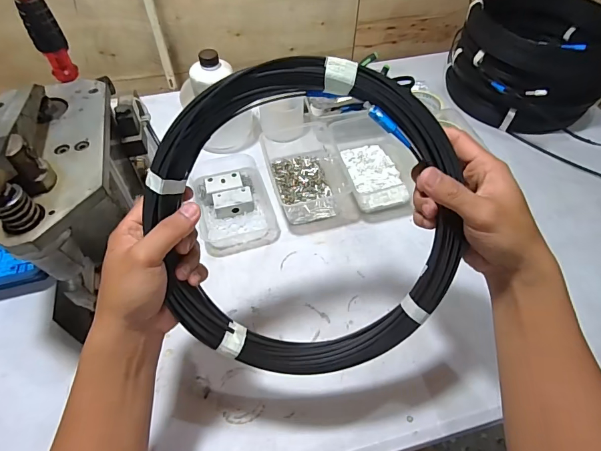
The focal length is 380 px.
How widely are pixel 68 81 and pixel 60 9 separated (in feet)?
1.373

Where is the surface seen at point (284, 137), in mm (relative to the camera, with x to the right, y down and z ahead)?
(-31, -169, 732)

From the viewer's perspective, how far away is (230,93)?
301mm

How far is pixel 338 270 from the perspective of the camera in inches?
22.46

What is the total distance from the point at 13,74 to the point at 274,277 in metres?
0.787

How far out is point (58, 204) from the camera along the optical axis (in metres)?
0.355

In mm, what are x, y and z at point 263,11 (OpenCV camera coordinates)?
(-83, -483, 858)

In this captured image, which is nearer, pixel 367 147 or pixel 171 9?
pixel 367 147

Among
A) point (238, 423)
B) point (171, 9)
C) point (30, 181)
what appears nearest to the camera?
point (30, 181)

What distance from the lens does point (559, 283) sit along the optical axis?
1.033ft

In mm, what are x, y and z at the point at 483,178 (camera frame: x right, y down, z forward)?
(158, -40, 328)

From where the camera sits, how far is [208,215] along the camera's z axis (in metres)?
0.623

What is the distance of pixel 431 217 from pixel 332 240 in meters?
0.266

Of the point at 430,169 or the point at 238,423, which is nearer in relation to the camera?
the point at 430,169

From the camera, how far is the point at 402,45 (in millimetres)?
1009

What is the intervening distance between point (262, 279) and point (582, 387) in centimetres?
38.3

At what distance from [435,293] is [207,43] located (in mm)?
788

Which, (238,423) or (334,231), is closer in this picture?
(238,423)

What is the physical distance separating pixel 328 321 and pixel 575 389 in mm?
281

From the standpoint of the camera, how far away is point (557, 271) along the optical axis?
1.041ft

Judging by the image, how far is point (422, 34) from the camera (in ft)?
3.263

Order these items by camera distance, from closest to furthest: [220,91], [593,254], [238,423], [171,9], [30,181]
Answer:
[220,91] → [30,181] → [238,423] → [593,254] → [171,9]

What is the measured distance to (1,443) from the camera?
0.427 meters
